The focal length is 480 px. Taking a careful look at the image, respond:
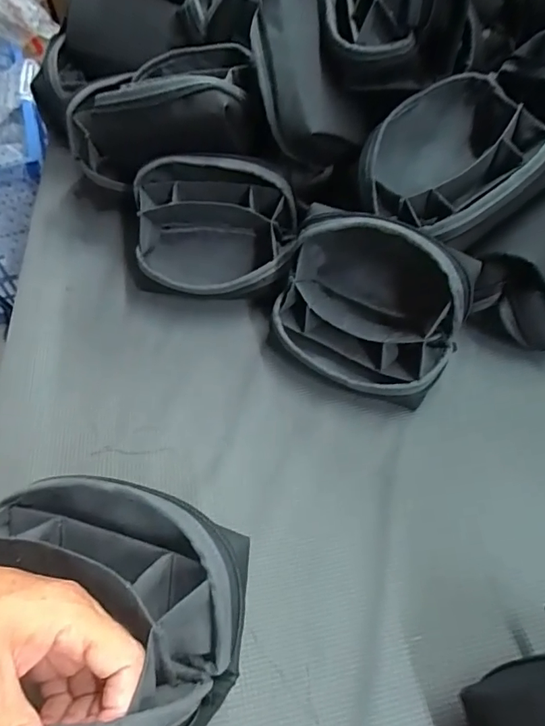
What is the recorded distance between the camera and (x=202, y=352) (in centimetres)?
48.9

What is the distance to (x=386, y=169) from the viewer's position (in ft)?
1.595

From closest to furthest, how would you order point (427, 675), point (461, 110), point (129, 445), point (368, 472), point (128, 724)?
point (128, 724) → point (427, 675) → point (368, 472) → point (129, 445) → point (461, 110)

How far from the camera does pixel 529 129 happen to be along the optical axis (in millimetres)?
445

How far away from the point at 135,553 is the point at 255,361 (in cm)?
23.8

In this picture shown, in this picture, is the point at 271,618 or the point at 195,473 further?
the point at 195,473

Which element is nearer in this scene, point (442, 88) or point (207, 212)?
point (442, 88)

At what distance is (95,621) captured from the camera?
208 mm

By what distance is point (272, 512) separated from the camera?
0.375m

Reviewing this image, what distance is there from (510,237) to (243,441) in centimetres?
30.2

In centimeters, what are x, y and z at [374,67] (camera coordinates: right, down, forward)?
(9.0, -26.0, 42.5)

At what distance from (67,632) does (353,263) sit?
1.247ft

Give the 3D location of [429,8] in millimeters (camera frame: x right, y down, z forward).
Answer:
(126, -284, 386)

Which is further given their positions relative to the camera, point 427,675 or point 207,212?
point 207,212

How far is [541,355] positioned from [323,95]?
327 millimetres

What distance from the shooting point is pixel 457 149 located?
50.8cm

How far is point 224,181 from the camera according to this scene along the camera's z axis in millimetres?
507

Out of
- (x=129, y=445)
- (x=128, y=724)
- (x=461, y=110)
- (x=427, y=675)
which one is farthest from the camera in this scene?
(x=461, y=110)

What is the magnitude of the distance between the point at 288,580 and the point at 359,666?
72mm

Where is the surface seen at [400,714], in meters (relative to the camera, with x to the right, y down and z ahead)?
(0.082, 0.224, 0.297)

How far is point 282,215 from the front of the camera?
0.521 meters

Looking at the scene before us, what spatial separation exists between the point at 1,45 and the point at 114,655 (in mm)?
2867

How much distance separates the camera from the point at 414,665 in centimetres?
31.3
